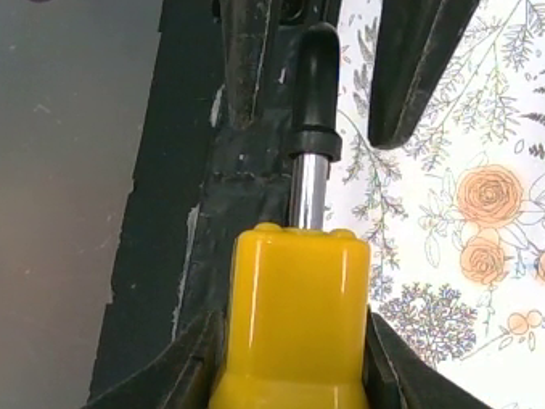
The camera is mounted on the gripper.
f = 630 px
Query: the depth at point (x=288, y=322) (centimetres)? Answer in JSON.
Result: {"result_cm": 10.3}
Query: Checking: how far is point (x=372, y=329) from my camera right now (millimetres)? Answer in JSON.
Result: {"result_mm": 128}
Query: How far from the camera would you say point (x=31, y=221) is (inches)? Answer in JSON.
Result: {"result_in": 18.9}
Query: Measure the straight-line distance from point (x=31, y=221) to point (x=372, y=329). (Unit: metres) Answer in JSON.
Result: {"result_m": 0.406}
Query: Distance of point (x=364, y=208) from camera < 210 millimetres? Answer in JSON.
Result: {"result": false}
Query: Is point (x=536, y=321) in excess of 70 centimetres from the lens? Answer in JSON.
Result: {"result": false}
